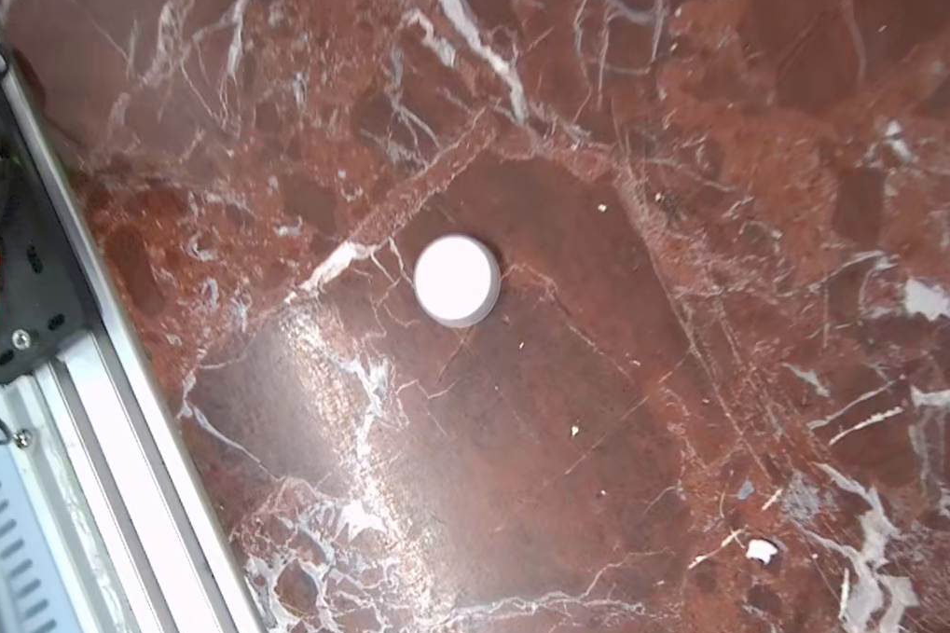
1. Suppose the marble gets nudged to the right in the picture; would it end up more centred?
No.
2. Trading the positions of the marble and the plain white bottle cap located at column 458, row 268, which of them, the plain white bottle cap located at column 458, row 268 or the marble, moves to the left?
The marble.
